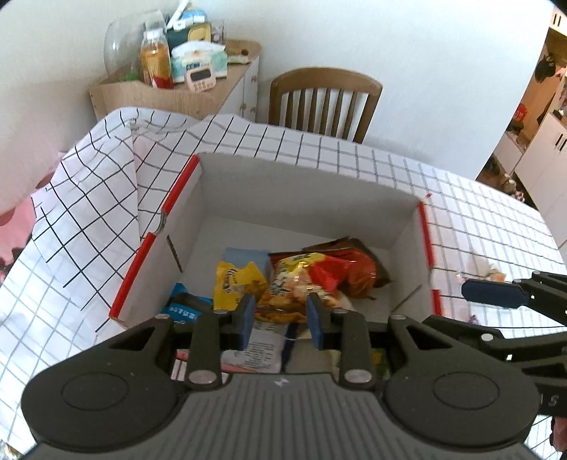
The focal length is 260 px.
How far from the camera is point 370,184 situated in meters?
0.287

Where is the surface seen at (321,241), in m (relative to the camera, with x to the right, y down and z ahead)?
(0.055, 0.007, 0.359)

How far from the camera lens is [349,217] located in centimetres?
32.8

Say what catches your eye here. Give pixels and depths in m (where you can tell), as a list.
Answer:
- cluttered side cabinet [177, 84]
- wooden chair [322, 99]: 0.868 m
- red-edged cardboard box [423, 233]: 0.259 m

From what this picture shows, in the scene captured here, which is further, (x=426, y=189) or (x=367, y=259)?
(x=426, y=189)

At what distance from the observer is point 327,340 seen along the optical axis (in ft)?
0.316

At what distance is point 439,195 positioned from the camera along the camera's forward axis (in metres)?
0.463

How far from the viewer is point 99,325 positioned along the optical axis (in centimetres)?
24.5

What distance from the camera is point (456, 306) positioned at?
31.9 cm

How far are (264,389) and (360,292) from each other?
0.235 meters

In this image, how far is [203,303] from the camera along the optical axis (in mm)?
249

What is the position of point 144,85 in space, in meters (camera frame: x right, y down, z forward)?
(-0.293, -0.324, 0.450)

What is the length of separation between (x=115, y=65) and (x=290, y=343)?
2.119ft

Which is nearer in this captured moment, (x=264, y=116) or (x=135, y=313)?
(x=135, y=313)

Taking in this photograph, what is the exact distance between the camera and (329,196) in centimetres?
31.1

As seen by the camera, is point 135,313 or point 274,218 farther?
point 274,218

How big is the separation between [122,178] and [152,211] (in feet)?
0.273

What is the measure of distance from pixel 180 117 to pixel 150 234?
39.3 cm
